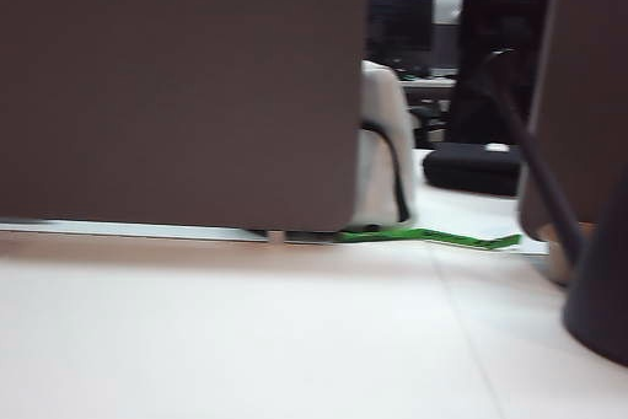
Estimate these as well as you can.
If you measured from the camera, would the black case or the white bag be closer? white bag
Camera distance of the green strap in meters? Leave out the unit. 0.758
